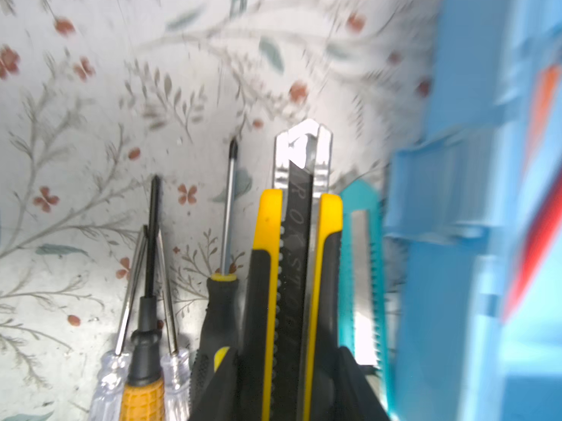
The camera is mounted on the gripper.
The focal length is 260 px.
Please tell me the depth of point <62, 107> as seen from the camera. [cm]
Roughly 15.6 centimetres from the viewpoint.
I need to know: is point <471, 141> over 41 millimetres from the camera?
yes
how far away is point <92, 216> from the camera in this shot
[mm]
Looks like 154 millimetres.
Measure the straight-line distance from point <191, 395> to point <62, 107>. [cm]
Close to 17.2 centimetres.
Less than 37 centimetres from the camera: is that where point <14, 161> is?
yes
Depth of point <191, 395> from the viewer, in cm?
Roughly 13.5 centimetres from the viewpoint.
